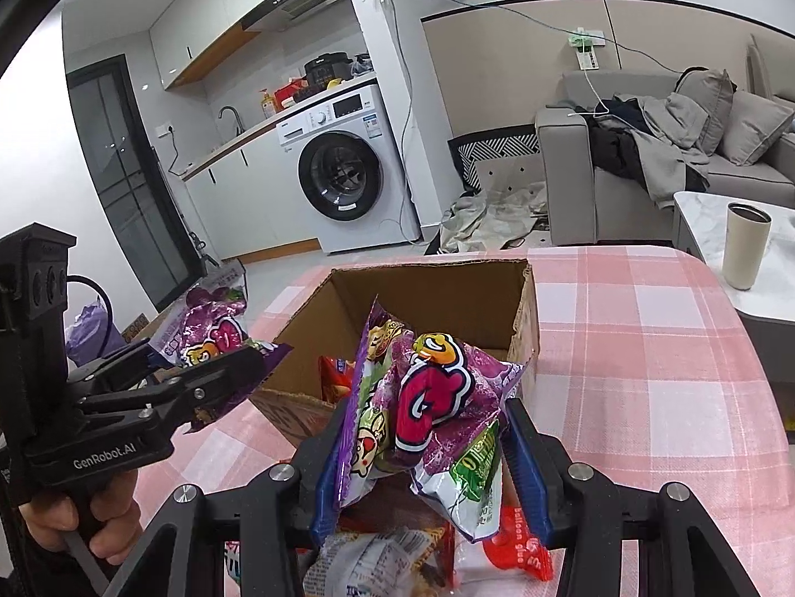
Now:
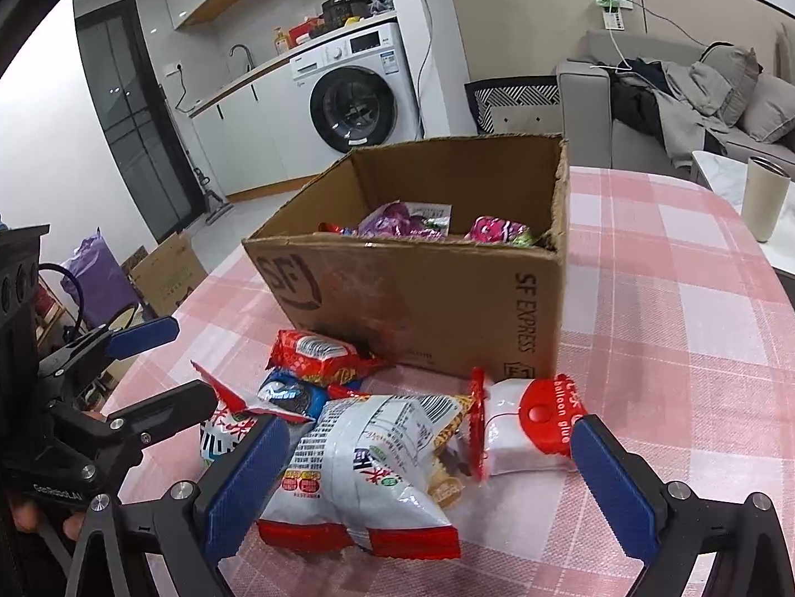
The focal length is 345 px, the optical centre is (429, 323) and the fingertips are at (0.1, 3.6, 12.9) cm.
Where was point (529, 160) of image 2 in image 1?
[496, 282]
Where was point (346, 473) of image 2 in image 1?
out of view
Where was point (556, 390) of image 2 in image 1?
[515, 516]
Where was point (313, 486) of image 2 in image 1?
out of view
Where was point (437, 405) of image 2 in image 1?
[412, 541]
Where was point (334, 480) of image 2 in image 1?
out of view
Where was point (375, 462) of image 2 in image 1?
[362, 595]
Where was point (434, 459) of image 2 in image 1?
[415, 575]
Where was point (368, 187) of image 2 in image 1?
[350, 306]
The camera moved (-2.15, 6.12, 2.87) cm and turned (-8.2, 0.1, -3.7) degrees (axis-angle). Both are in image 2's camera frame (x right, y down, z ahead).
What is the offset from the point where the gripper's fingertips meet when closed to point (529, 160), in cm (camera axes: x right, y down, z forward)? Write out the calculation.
In image 1: (496, 282)
Lens distortion: too large to triangulate
Depth by eye ≈ 24.7 cm
Right of the camera ≈ 8.0 cm
Down from the camera ≈ -13.2 cm
From the fingertips = (right, down, depth) - fingertips = (8.0, -13.2, 24.7) - (0.1, 3.6, 12.9) = (7.9, -16.8, 11.8) cm
If I closed now, would that point be between the fingertips? no
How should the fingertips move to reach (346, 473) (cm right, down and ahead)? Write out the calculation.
In image 1: out of view, so can't triangulate
Depth by eye ≈ 11.5 cm
Right of the camera ≈ -3.1 cm
Down from the camera ≈ 5.5 cm
From the fingertips = (right, down, depth) - fingertips = (-3.1, 5.5, 11.5) - (0.1, 3.6, 12.9) = (-3.2, 1.9, -1.4) cm
If I closed now, would that point be between the fingertips? maybe
